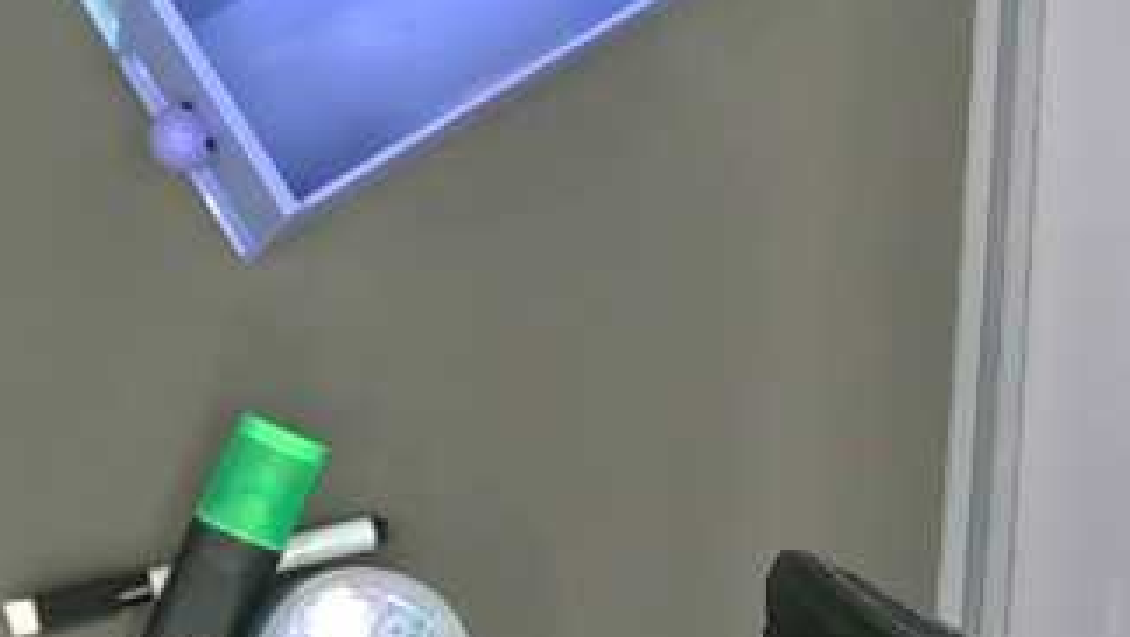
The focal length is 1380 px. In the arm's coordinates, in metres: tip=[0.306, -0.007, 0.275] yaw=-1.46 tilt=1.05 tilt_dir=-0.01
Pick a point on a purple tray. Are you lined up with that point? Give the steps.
Purple tray: pixel (306, 40)
Spot straight below the gripper: (184, 606)
Error right in the image ≈ 0.031 m
Error up in the image ≈ 0.172 m
Image right, in the arm's axes = (cos(yaw), sin(yaw)) = (cos(-1.46), sin(-1.46)) = (0.111, -0.994)
Image up, in the arm's axes = (-sin(yaw), cos(yaw)) = (0.994, 0.111)
Move = error right · image right + error up · image up = 0.031 · (0.111, -0.994) + 0.172 · (0.994, 0.111) = (0.174, -0.012) m
Goal = tip + move = (0.306, -0.007) + (0.174, -0.012) = (0.480, -0.019) m
Length of the move = √(0.174² + (-0.012)²) = 0.174 m
Lined up (within 0.02 m)? 0.174 ≥ 0.02, so no
